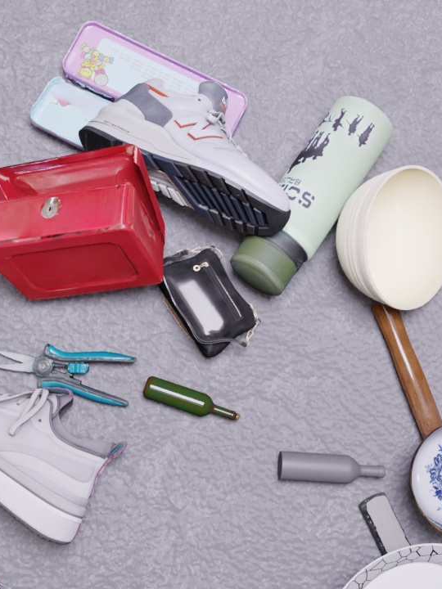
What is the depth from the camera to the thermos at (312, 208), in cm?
82.1
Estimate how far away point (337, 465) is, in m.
0.78
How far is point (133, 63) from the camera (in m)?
0.83
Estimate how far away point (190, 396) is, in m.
0.79
